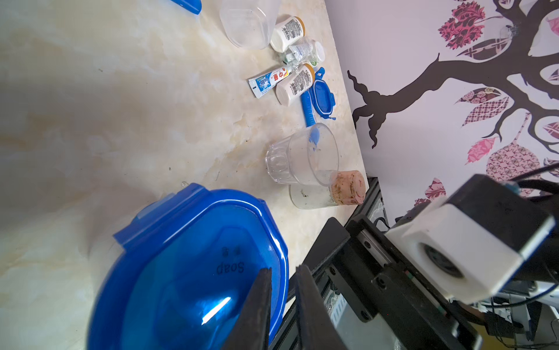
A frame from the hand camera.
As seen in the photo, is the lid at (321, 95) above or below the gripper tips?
Above.
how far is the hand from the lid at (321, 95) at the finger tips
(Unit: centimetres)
44.8 centimetres.
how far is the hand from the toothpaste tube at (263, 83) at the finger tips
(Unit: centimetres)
29.0 centimetres.
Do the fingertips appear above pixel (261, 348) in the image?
Yes.
